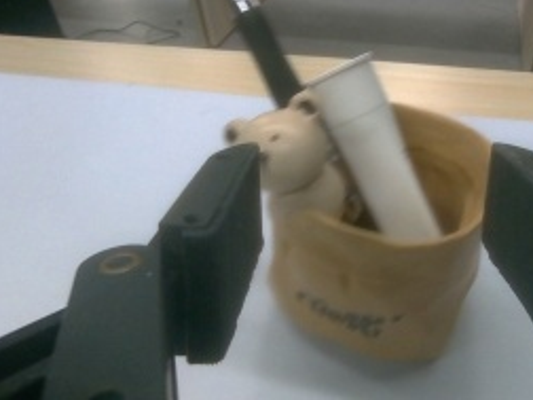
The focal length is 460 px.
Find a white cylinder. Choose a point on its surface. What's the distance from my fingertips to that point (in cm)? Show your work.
Where the fingertips would meet: at (370, 173), depth ≈ 11.2 cm
White cylinder: at (354, 106), depth ≈ 15.7 cm
Ahead = object depth - fingertip depth = 15.7 - 11.2 = 4.5 cm
Right of the fingertips ≈ -0.2 cm
Down from the fingertips ≈ -2.0 cm
Total distance = sqrt(ahead^2 + right^2 + down^2) = sqrt(4.5^2 + (-0.2)^2 + (-2.0)^2) = 4.9 cm
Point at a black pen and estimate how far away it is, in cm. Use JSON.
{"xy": [282, 83], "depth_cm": 15.4}
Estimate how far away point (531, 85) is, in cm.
35.9
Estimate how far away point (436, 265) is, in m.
0.139
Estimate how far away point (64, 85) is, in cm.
35.8
